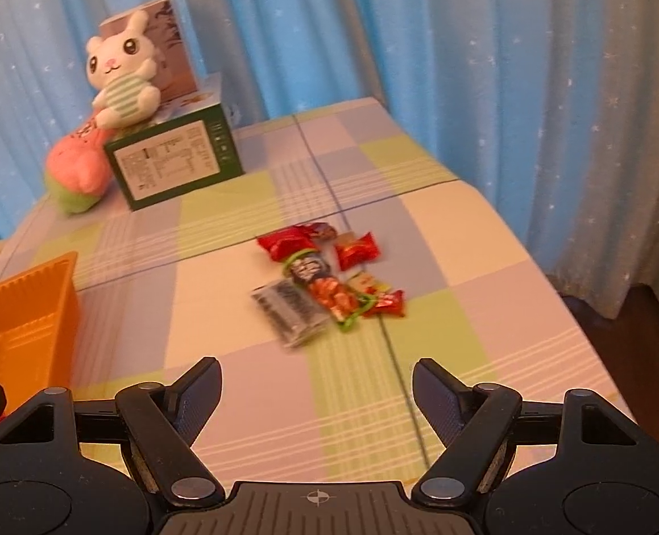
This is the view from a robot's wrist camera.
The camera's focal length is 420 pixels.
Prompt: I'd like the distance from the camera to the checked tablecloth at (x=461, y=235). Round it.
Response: It's 18 inches away.

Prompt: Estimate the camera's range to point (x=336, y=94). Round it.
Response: 36 inches or so.

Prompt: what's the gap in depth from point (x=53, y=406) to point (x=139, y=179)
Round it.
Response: Something like 22 inches.

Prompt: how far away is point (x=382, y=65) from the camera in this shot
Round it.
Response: Estimated at 33 inches.

